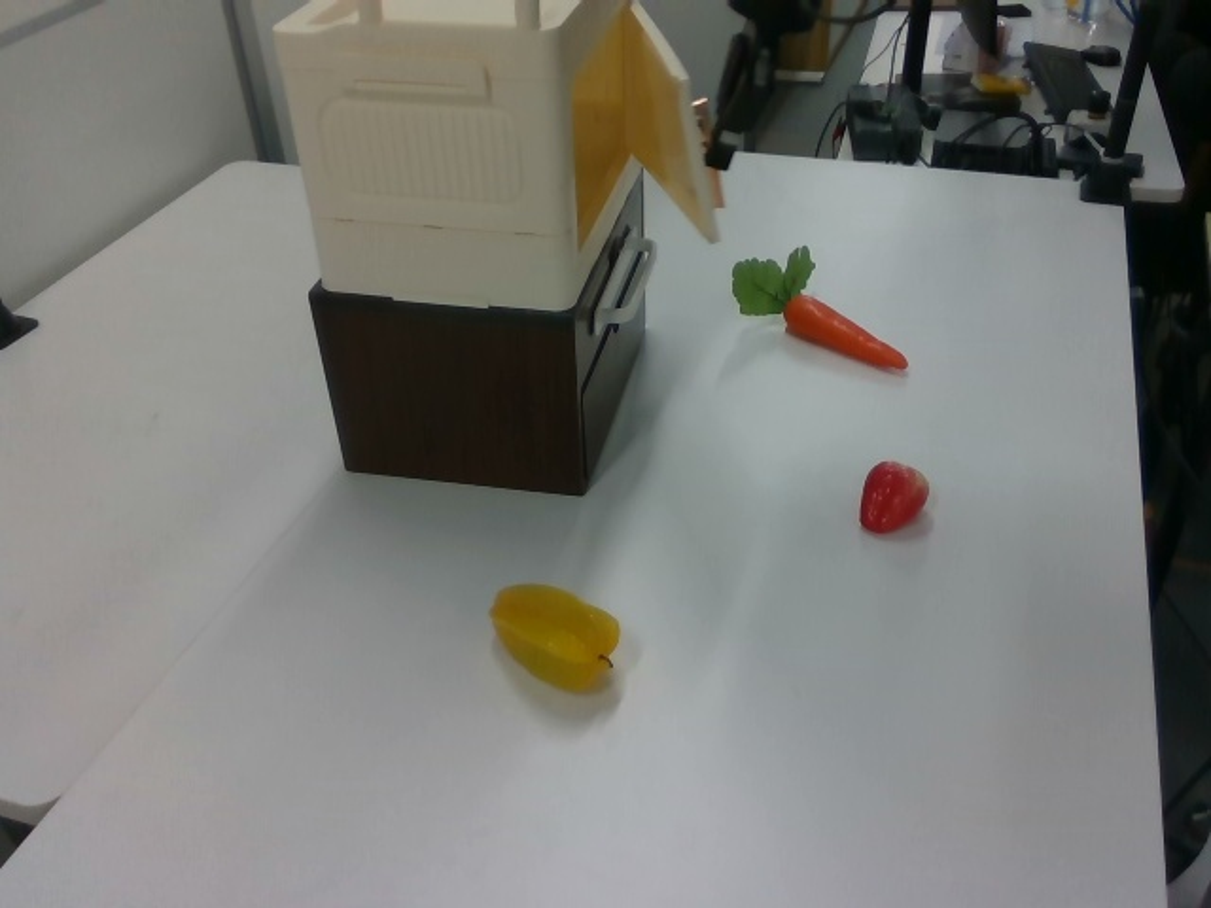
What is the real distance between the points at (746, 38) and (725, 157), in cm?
9.9
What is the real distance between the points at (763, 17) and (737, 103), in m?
0.068
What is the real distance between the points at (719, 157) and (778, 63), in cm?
9.3
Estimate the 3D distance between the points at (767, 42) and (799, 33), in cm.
2.8
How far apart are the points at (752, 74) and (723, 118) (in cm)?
6.5
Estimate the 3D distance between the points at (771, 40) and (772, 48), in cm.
0.7
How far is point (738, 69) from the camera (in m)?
0.965
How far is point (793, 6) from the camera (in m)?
0.920
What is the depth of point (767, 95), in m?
0.936
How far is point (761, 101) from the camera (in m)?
0.943
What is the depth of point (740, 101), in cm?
94.7
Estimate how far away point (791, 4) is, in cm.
91.9
